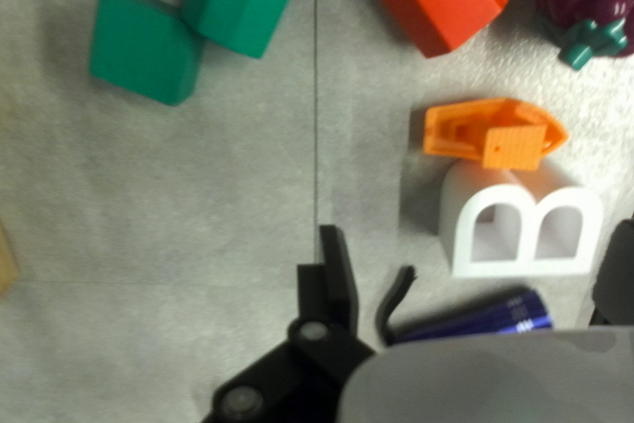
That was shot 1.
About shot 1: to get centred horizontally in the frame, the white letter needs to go left.
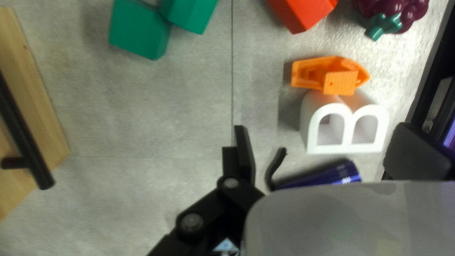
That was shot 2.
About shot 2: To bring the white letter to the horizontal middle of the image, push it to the left.
